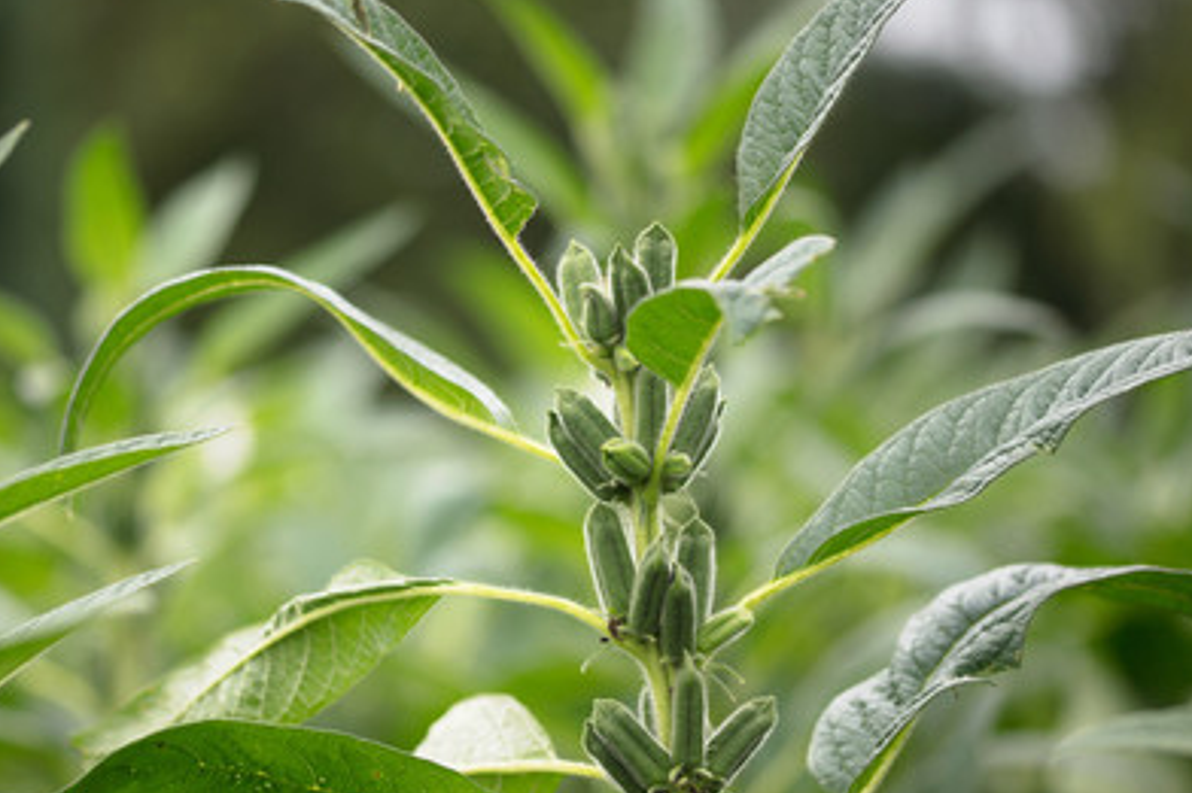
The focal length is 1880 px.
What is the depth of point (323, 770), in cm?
37.2
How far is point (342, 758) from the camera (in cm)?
37.1
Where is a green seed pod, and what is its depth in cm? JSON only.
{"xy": [609, 560], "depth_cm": 39.6}
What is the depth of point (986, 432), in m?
0.39
